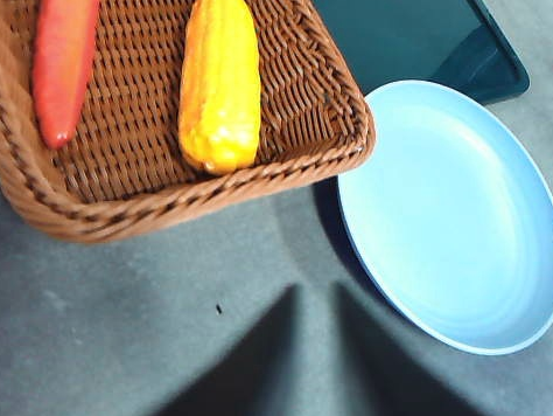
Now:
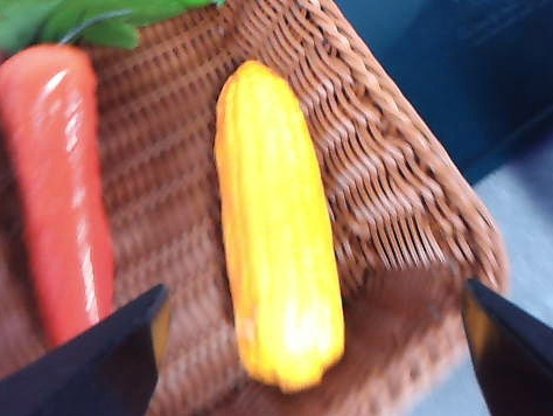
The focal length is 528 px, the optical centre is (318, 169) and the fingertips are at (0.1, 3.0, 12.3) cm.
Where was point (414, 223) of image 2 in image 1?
[317, 112]
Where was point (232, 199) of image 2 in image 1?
[196, 47]
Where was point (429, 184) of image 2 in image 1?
[332, 81]
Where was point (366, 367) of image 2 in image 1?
[269, 162]
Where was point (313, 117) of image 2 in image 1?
[260, 36]
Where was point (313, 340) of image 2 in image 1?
[236, 135]
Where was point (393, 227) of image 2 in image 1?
[300, 118]
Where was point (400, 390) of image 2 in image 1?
[291, 172]
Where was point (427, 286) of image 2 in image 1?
[318, 147]
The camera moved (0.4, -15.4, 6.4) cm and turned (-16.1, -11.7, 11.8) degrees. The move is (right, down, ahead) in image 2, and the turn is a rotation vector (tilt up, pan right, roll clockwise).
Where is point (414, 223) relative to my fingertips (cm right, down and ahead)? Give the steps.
Match in image 1: (317, 112)
Lens distortion: small
With the camera's turn undone = (317, 112) rotated by (16.1, 11.7, -11.8) degrees = (401, -59)
Disparity in y = -59 - 223 = -282 px
Pixels from centre = -59 - 169 = -228 px
Depth = (focal length × move down - pixels from centre × move ahead) / disparity = (528 × (-15.4) - (-228) × 6.4) / (-282) = (-8131.2 - (-1459.2)) / (-282) = -6672 / (-282) = 23.7 cm
Right of the camera = (x - centre x) × depth / focal length = (414 - 318) × 23.7 / 528 = 4.3 cm
Down from the camera = (y - centre y) × depth / focal length = (223 - 169) × 23.7 / 528 = 2.4 cm
Offset = (right, down, depth) - fingertips = (4.3, 2.4, 23.7) - (0.1, 3.0, 12.3) = (4.2, -0.6, 11.4) cm
Would closing now pinch that exact spot? no
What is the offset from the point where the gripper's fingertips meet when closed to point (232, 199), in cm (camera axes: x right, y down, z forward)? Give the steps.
Match in image 1: (196, 47)
Lens distortion: small
With the camera's turn undone = (196, 47) rotated by (16.1, 11.7, -11.8) degrees = (259, -97)
Disparity in y = -97 - 199 = -296 px
Pixels from centre = -97 - 169 = -266 px
Depth = (focal length × move down - pixels from centre × move ahead) / disparity = (528 × (-15.4) - (-266) × 6.4) / (-296) = (-8131.2 - (-1702.4)) / (-296) = -6428.8 / (-296) = 21.7 cm
Right of the camera = (x - centre x) × depth / focal length = (232 - 318) × 21.7 / 528 = -3.5 cm
Down from the camera = (y - centre y) × depth / focal length = (199 - 169) × 21.7 / 528 = 1.2 cm
Offset = (right, down, depth) - fingertips = (-3.5, 1.2, 21.7) - (0.1, 3.0, 12.3) = (-3.6, -1.8, 9.4) cm
Would closing now pinch that exact spot? no
